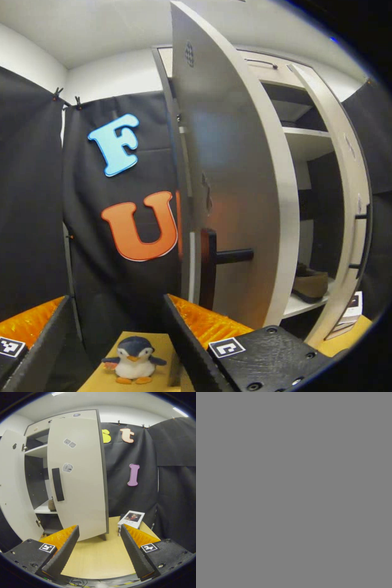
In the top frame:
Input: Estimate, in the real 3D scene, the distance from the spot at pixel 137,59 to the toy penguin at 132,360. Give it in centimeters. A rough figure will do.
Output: roughly 223 cm
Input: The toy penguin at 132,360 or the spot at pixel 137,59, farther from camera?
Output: the spot at pixel 137,59
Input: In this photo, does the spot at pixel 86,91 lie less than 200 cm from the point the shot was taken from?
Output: yes
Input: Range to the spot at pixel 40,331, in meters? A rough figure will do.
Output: roughly 0.06 m
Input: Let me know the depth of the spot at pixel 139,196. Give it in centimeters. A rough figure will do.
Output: roughly 89 cm
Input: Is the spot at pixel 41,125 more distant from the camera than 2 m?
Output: no
